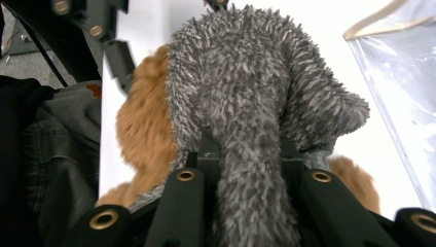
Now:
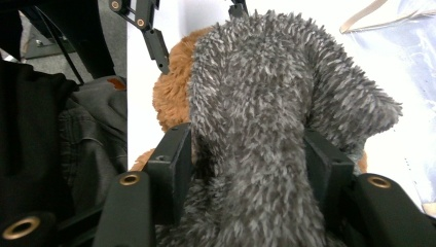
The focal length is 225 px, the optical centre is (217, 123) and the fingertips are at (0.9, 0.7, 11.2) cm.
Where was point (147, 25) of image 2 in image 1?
[106, 34]
